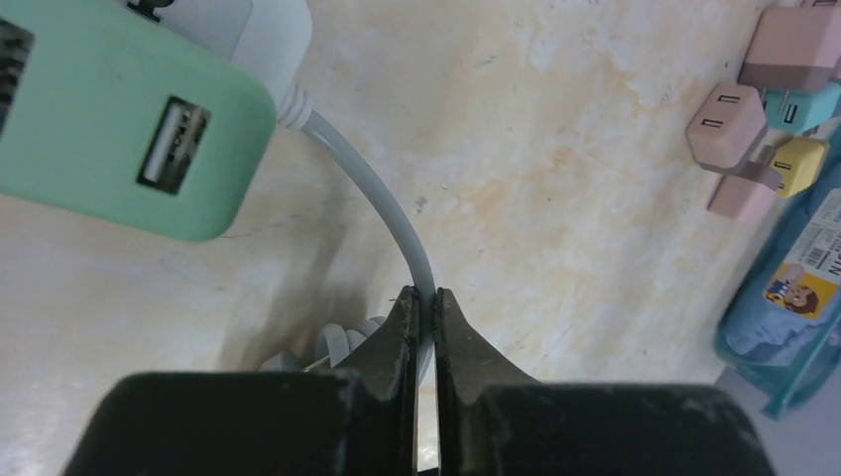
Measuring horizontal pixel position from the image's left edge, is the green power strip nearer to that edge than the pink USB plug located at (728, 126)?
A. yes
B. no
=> A
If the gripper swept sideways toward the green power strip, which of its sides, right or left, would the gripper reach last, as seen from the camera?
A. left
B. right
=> A
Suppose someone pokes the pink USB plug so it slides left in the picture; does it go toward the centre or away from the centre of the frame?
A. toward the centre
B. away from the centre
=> A
